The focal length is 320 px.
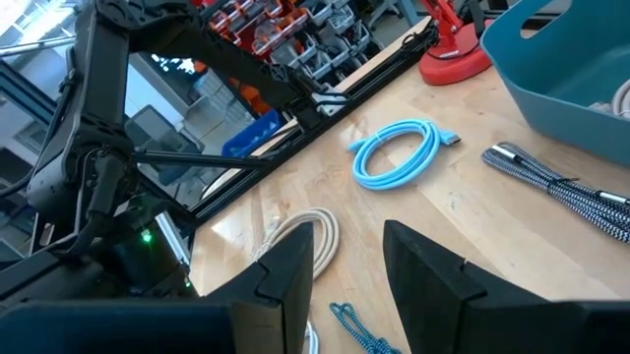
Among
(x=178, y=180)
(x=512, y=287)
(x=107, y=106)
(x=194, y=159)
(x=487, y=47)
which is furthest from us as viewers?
(x=178, y=180)

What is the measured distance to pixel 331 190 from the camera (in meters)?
0.51

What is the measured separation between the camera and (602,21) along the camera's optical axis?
341 millimetres

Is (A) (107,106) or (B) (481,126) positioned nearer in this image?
(A) (107,106)

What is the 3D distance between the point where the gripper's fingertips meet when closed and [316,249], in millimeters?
330

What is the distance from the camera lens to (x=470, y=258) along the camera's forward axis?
0.30m

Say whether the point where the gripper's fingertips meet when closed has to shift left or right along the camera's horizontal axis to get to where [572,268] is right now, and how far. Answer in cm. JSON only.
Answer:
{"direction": "right", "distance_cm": 18.8}

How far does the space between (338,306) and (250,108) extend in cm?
250.1

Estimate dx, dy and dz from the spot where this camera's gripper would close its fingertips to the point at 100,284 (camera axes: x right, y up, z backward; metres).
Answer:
(-0.165, -0.057, -0.116)

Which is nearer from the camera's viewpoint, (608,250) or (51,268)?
(51,268)

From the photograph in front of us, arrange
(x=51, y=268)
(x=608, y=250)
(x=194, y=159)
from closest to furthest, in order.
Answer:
(x=51, y=268), (x=608, y=250), (x=194, y=159)

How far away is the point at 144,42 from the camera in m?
0.38

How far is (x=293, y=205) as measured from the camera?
54.8 centimetres

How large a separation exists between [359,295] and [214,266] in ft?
1.05

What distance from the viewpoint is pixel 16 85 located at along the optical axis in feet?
1.71

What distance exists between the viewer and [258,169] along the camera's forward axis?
69.1 cm

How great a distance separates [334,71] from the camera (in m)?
2.19

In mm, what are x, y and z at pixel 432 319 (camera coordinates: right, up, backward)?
(26, -31, -70)

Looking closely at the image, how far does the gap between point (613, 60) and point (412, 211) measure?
0.28 m

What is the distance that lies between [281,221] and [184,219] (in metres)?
0.29

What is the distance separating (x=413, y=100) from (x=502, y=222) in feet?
1.00

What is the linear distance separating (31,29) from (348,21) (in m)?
4.67

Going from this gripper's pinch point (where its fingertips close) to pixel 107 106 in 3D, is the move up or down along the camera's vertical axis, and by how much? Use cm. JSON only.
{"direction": "up", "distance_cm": 8.2}

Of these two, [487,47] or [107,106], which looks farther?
[487,47]

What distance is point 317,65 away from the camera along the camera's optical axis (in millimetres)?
2163

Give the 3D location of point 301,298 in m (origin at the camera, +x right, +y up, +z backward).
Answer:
(-0.004, -0.028, -0.075)

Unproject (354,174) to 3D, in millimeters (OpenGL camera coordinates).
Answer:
(55, 7, -464)
